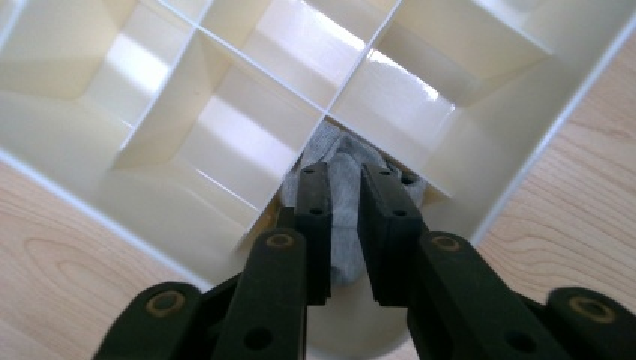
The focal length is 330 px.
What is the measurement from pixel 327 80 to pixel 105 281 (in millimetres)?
163

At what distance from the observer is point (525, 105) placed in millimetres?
114

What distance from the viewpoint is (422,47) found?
0.17 metres

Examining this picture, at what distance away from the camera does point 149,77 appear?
167 millimetres

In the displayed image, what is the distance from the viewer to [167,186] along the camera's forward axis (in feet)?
0.47

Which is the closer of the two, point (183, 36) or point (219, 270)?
point (219, 270)

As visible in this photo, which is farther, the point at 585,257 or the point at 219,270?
the point at 585,257

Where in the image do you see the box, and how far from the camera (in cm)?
(74, 150), 12.1 cm

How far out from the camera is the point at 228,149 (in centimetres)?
17.0

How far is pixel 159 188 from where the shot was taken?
13.8 centimetres

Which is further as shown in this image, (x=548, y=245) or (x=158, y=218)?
(x=548, y=245)

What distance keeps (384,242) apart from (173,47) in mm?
151

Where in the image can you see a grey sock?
(330, 147)

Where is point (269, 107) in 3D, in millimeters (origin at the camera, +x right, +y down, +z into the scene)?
(-25, -37, 168)

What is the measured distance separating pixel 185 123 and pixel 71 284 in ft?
0.37

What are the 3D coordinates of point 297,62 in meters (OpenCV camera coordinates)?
(-0.010, -0.060, 0.166)

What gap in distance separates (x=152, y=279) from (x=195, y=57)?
0.12 metres

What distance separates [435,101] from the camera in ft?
0.55

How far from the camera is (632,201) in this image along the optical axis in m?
0.17
